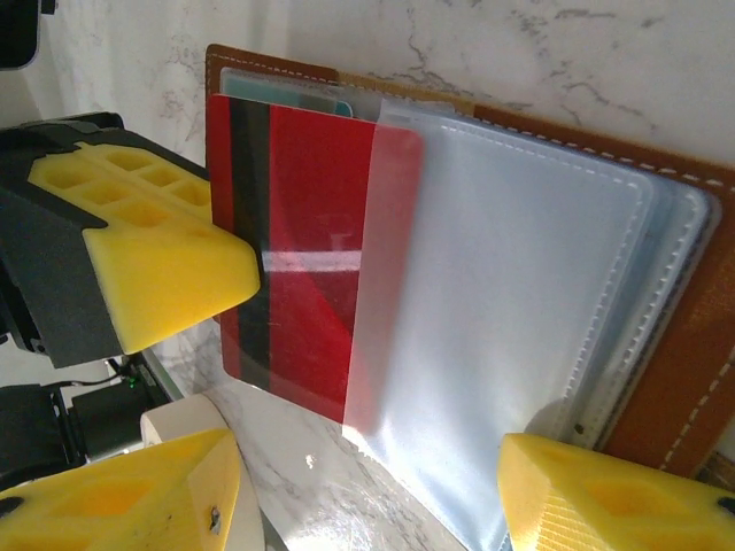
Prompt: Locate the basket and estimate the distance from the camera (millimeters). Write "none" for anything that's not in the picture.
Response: none

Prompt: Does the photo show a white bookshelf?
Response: no

Prompt: What depth would a depth sensor at the camera report for the spot at <98, 223> (millimeters)?
Response: 105 millimetres

